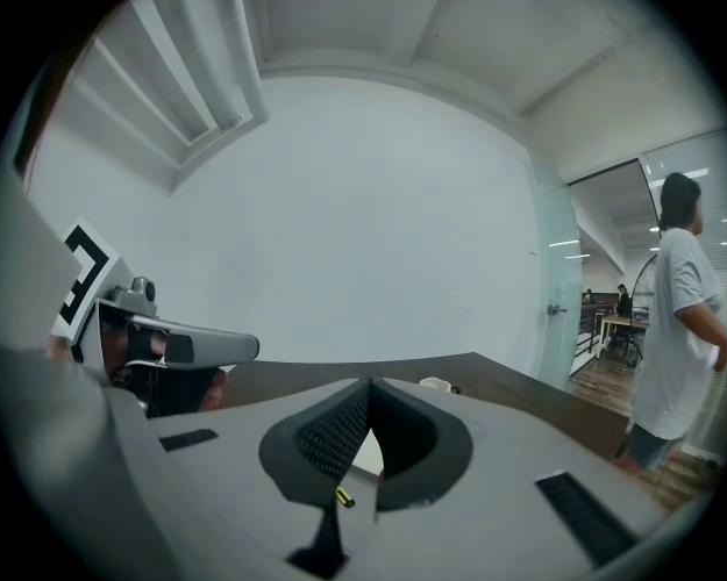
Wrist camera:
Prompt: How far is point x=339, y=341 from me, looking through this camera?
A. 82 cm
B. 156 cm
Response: A

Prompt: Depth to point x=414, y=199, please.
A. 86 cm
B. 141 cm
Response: A

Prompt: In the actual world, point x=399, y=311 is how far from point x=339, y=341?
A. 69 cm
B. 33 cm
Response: B

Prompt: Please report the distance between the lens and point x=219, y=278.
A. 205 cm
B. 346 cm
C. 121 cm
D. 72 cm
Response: D

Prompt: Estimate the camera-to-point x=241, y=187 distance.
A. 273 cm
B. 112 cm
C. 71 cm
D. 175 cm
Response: C

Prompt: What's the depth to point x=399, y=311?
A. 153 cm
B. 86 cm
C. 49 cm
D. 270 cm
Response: B

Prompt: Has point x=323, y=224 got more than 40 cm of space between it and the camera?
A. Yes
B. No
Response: A

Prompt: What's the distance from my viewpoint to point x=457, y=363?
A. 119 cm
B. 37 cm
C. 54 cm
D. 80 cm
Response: D

